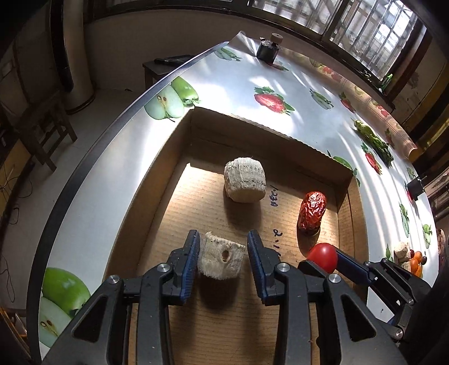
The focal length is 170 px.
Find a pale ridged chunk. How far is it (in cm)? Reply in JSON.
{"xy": [245, 180], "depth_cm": 13.1}
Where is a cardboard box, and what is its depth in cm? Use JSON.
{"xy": [268, 132], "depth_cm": 15.8}
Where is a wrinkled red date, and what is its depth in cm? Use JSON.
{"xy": [311, 209], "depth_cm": 14.2}
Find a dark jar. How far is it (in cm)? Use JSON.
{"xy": [268, 48], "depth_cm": 34.9}
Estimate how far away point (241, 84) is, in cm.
27.2
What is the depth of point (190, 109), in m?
0.150
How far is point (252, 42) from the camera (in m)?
0.393
